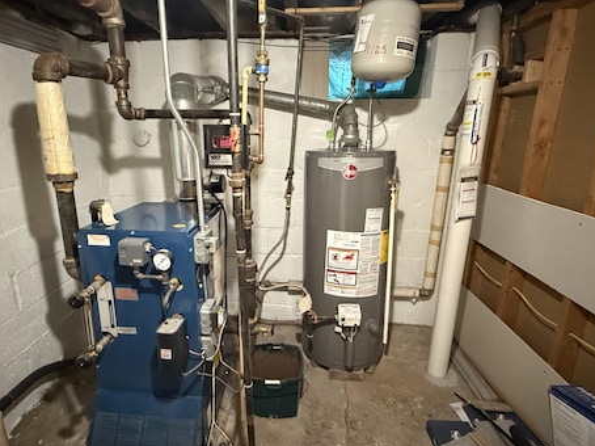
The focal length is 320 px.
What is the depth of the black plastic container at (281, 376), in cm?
160.8
